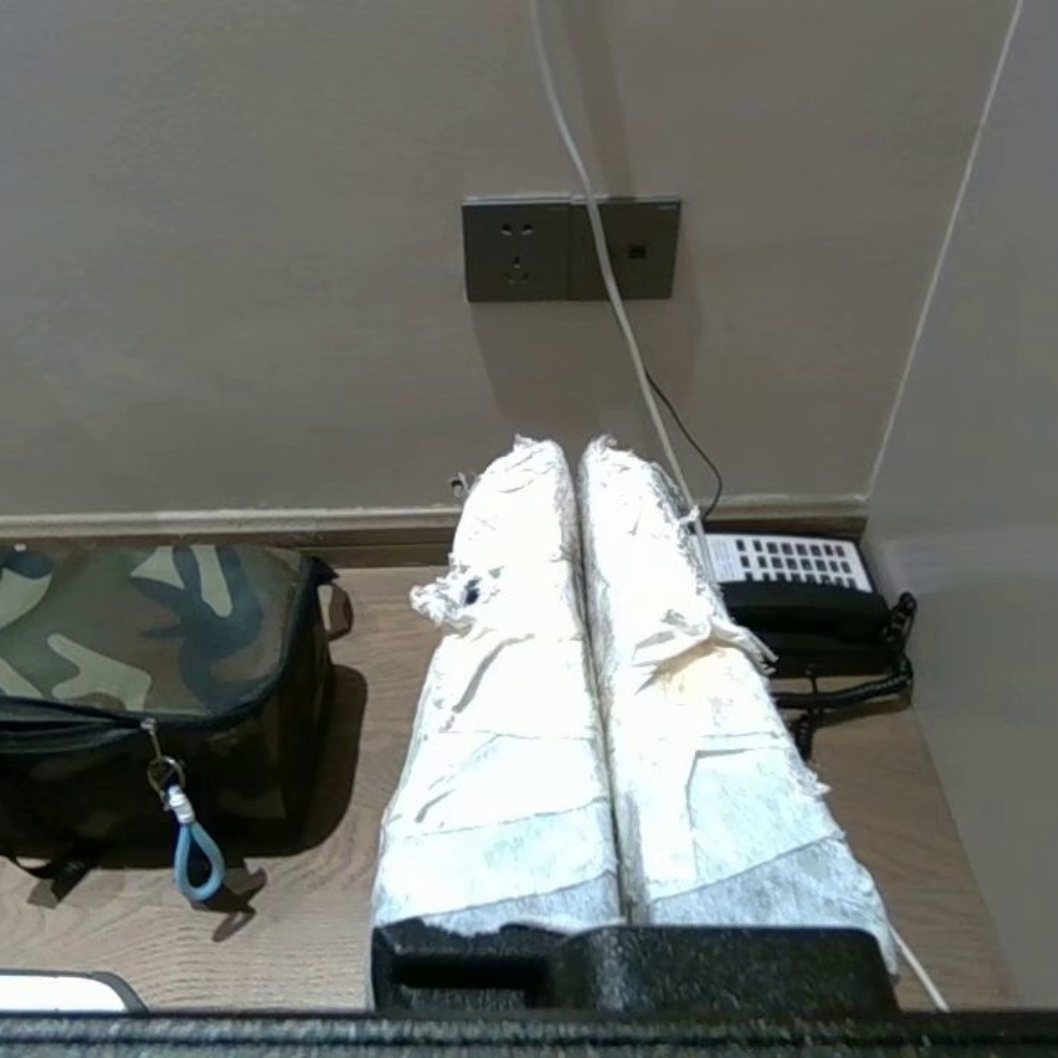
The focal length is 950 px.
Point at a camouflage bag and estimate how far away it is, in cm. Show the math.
Position in the image: (97, 659)
Opposite edges: (100, 547), (100, 850)
Apparent size = 850 − 547 = 303 px
Actual size ≈ 25.1 cm
Distance = focal length × actual size ÷ apparent size = 950 × 25.1 ÷ 303 = 78.7 cm
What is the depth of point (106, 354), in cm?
85.8
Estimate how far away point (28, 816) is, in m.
0.74
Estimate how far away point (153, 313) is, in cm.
82.8
